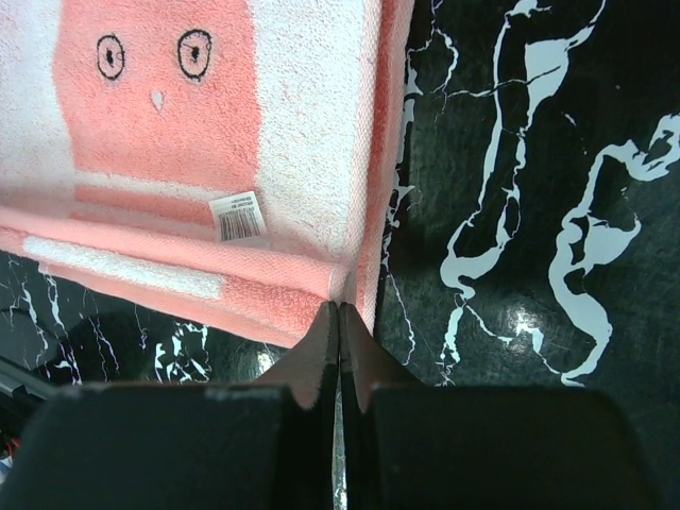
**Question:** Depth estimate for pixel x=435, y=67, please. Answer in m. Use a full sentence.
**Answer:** The distance from the camera to pixel x=435, y=67 is 0.148 m.

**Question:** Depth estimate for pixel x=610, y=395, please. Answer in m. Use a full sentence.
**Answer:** The distance from the camera to pixel x=610, y=395 is 0.157 m.

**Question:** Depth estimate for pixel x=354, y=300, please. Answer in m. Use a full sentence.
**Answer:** The distance from the camera to pixel x=354, y=300 is 0.176 m.

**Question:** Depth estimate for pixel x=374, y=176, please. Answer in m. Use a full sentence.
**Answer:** The distance from the camera to pixel x=374, y=176 is 0.162 m.

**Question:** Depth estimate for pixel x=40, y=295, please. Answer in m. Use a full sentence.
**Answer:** The distance from the camera to pixel x=40, y=295 is 0.313 m.

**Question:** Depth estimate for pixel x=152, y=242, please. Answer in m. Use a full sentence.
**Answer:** The distance from the camera to pixel x=152, y=242 is 0.182 m.

